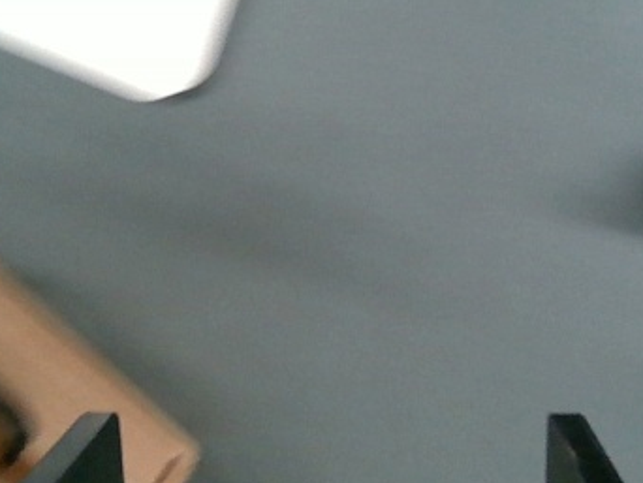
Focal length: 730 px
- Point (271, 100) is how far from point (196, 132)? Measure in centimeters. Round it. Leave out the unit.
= 6
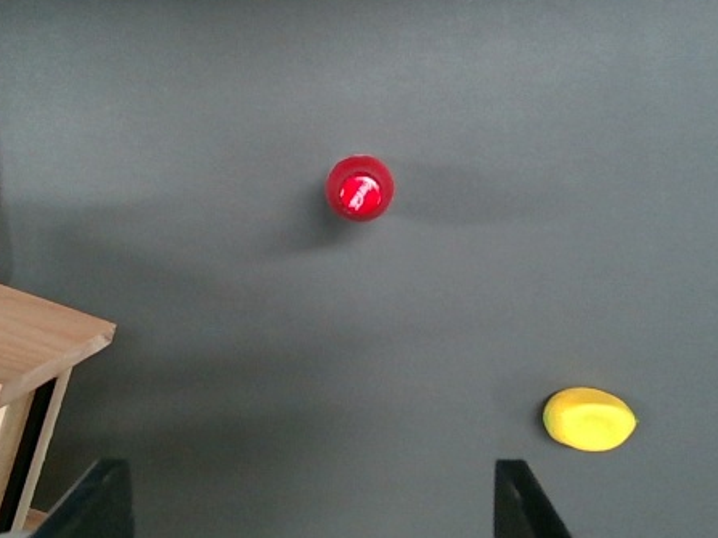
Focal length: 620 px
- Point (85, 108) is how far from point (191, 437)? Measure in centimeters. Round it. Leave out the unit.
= 34
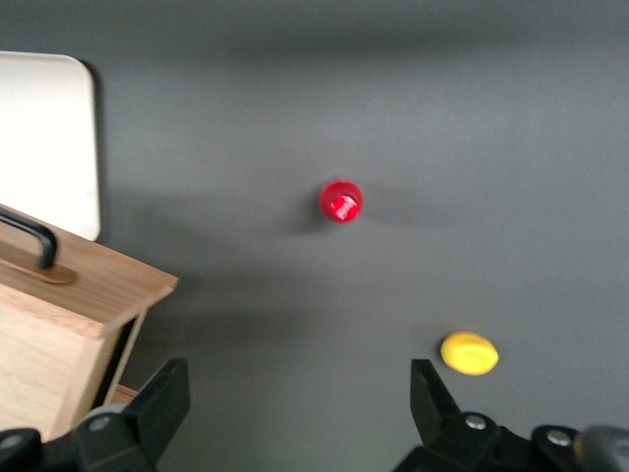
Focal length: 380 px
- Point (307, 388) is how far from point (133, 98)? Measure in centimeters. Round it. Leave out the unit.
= 52
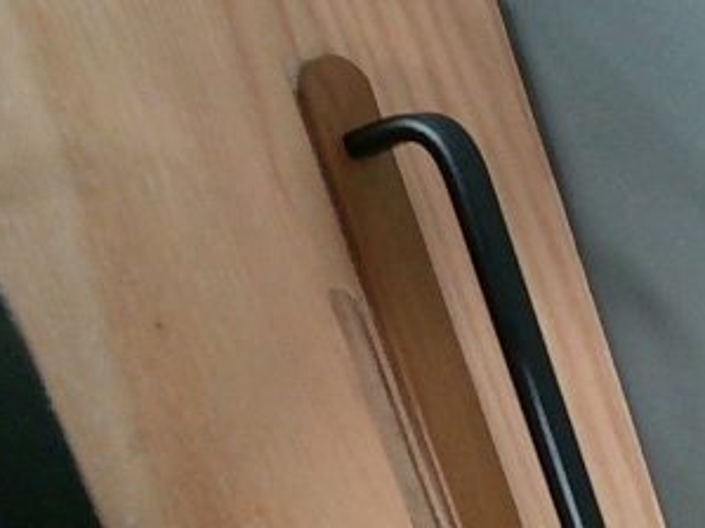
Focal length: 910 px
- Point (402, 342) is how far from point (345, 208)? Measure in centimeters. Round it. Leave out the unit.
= 4
